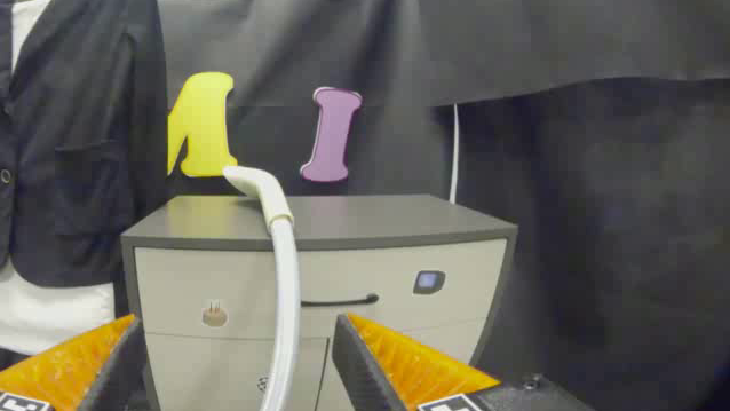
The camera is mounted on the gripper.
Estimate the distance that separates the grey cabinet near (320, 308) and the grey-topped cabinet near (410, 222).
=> 19.8 centimeters.
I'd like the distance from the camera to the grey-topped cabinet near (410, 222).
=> 56.5 centimeters.
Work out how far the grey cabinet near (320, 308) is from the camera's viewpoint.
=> 47.6 centimeters.
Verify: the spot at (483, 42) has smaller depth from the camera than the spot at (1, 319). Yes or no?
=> No.
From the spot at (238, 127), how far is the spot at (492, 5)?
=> 82.7 centimeters.
